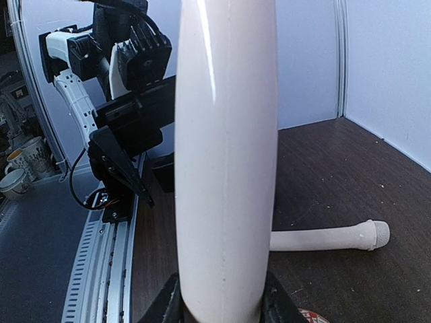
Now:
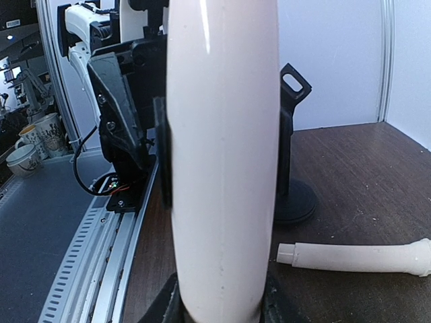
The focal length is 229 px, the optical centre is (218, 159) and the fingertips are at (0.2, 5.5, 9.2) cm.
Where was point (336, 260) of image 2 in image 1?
[295, 242]
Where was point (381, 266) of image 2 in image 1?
[332, 244]
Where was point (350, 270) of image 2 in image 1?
[306, 249]
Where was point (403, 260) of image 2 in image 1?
[350, 238]
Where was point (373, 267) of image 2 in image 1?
[325, 246]
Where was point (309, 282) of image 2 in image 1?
[274, 261]
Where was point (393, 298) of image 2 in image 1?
[346, 269]
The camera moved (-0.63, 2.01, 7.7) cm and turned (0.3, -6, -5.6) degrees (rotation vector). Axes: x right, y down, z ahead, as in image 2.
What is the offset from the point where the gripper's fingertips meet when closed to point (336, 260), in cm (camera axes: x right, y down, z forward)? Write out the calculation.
Same point in image 1: (295, 242)
Lens distortion: too large to triangulate
Estimated depth ~ 22.8 cm
Right of the camera ~ 13.9 cm
Down from the camera ~ 11.9 cm
From the fingertips = (right, down, depth) - fingertips = (13.9, 11.9, 22.8) - (0.2, 5.5, 9.2) = (13.7, 6.4, 13.6) cm
Between the fingers? no
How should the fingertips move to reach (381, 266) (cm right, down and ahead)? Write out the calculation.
Same point in image 1: (332, 244)
Lens distortion: too large to triangulate
Estimated depth ~ 20.3 cm
Right of the camera ~ 19.3 cm
Down from the camera ~ 12.6 cm
From the fingertips = (right, down, depth) - fingertips = (19.3, 12.6, 20.3) - (0.2, 5.5, 9.2) = (19.1, 7.1, 11.1) cm
Between the fingers? no
